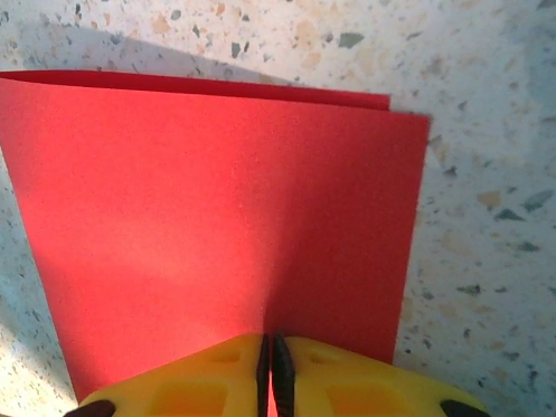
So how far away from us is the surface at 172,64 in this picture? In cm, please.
Approx. 8.4 cm.
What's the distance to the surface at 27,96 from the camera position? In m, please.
Approx. 0.098 m.
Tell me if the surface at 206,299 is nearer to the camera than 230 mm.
Yes.
